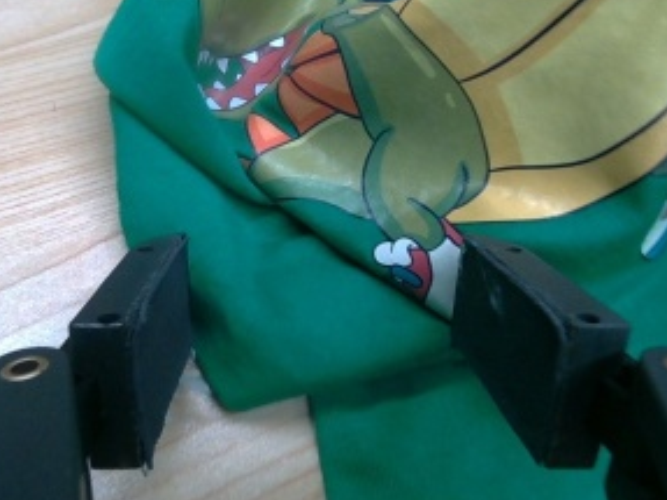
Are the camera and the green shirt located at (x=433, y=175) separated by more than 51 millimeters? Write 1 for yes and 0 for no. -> 1
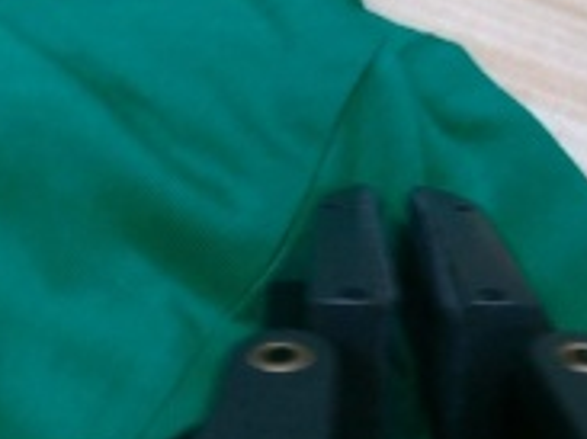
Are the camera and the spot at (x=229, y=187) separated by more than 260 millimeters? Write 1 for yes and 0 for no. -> 0
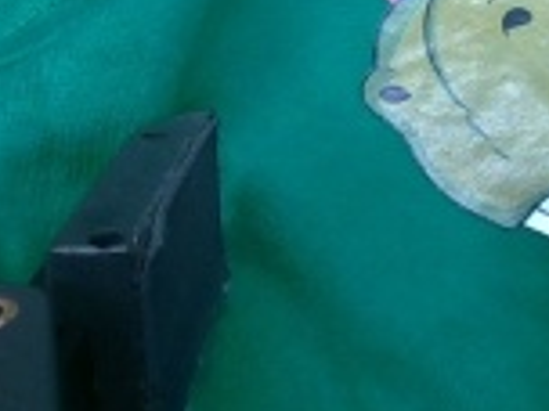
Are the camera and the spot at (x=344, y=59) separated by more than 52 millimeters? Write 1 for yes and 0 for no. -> 1
